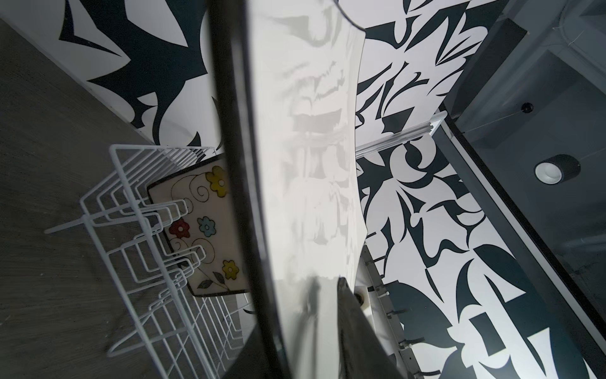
3D distance between the point at (98, 97) and the point at (390, 354) (cm): 92.8
3D distance between the point at (119, 108) and the point at (344, 291) (cm): 54.7
3D distance between the point at (376, 160) and the point at (93, 295) (cm): 86.6
farthest of the point at (119, 108) and the point at (390, 354): point at (390, 354)
closer to camera (the point at (71, 339) vs the point at (98, 97)): point at (71, 339)
the point at (344, 291) depth (from camera) (cm): 8.8
